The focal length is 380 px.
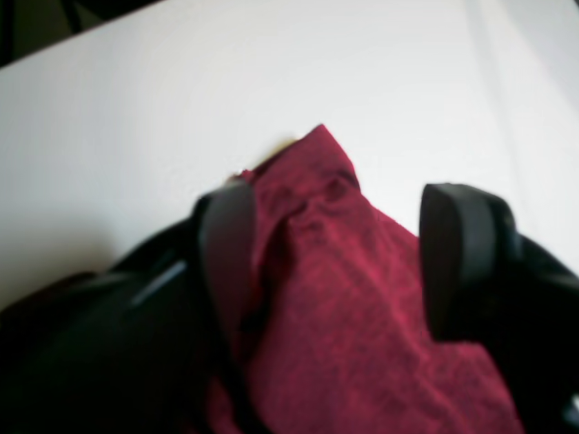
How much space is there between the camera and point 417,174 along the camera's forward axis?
24.8 centimetres

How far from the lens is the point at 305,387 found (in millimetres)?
182

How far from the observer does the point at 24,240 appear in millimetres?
171

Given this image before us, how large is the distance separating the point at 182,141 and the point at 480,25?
0.926 feet

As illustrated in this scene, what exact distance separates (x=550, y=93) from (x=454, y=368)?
28.2 centimetres

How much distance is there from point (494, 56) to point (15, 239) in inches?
14.12

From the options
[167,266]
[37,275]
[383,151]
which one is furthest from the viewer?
[383,151]

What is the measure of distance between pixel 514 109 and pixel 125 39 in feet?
0.960

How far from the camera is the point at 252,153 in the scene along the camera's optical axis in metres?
0.215

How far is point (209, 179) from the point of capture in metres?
0.203

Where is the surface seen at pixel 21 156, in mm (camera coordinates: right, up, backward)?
(-115, 26, -180)

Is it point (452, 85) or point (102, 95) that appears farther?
point (452, 85)

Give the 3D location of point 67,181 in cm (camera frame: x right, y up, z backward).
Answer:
(-9.8, 1.6, -18.3)

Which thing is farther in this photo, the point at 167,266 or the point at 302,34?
the point at 302,34

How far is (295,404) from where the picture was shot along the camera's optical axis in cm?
17.9

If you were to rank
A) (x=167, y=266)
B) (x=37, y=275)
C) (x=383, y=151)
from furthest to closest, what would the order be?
(x=383, y=151) > (x=37, y=275) > (x=167, y=266)

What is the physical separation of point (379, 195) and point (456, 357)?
0.109 meters

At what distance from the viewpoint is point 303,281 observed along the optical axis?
0.195 m

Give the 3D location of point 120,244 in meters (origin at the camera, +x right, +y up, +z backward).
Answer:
(-0.075, -0.013, -0.181)

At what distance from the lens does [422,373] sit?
198 mm

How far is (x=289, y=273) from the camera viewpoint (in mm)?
194

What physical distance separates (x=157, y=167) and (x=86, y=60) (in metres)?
0.063

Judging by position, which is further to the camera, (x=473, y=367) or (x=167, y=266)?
(x=473, y=367)
